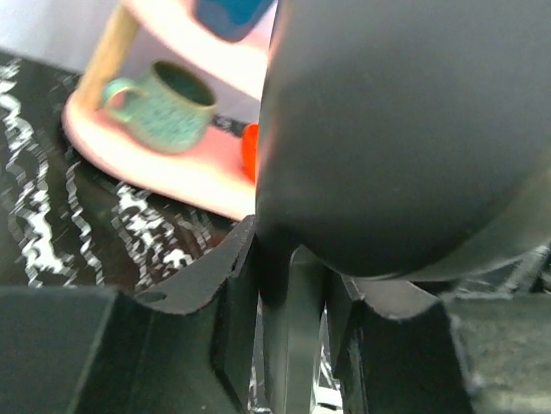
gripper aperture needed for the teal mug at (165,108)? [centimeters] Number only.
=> 10.1
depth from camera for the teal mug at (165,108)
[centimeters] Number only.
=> 44.2
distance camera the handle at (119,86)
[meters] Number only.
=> 0.415
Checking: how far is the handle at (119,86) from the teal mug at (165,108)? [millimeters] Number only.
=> 51
